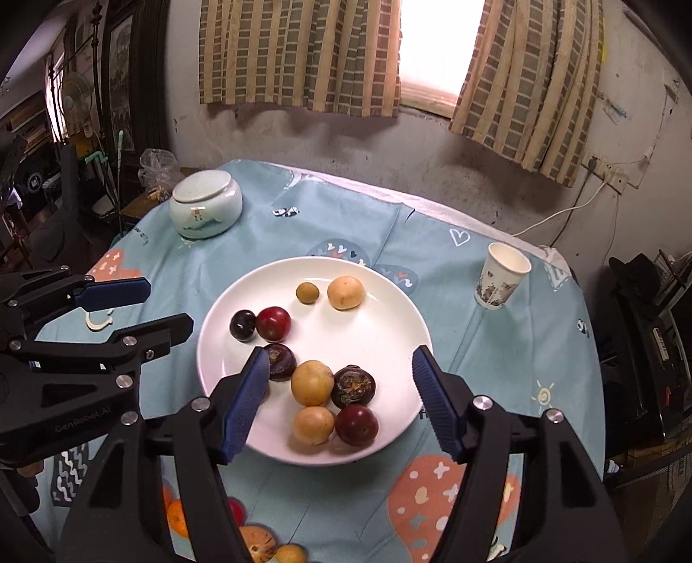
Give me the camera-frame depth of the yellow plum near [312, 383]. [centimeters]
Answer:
23 cm
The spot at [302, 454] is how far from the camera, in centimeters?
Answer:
20 cm
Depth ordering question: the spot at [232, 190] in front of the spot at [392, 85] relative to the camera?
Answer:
Yes
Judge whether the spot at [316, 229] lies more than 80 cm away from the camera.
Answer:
No
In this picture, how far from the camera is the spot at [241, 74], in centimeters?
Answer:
75 cm
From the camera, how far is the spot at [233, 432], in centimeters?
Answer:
7 cm
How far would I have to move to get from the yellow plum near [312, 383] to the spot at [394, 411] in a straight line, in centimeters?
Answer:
9 cm
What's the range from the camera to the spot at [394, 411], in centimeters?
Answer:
24 cm
